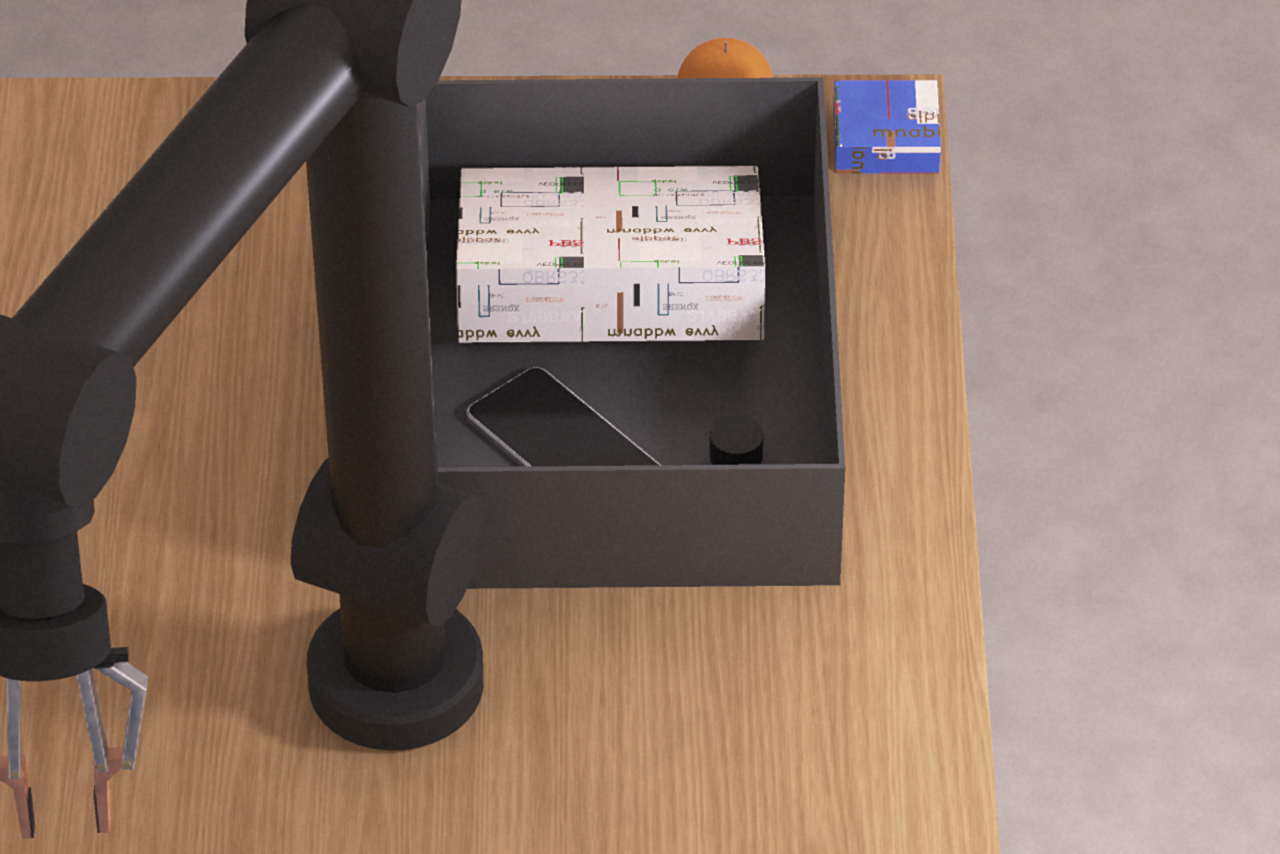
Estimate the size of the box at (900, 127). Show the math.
Actual size: about 8.0 cm
Opposite edges: (834, 127), (939, 127)
Apparent size = 939 - 834 = 105 px
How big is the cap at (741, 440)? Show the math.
Actual size: about 3.7 cm
Opposite edges: (710, 440), (762, 440)
Apparent size = 762 - 710 = 52 px
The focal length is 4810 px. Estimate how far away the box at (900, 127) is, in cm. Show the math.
Depth = focal length * actual size / apparent size = 4810 * 8.0 / 105 = 366.5 cm
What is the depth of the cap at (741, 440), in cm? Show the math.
Depth = focal length * actual size / apparent size = 4810 * 3.7 / 52 = 342.2 cm
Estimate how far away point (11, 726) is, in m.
2.78
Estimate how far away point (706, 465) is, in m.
3.30
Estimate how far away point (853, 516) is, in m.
3.43
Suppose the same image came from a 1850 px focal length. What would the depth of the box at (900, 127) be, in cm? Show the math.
Depth = focal length * actual size / apparent size = 1850 * 8.0 / 105 = 141.0 cm
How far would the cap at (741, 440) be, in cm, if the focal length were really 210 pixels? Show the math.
Depth = focal length * actual size / apparent size = 210 * 3.7 / 52 = 14.9 cm
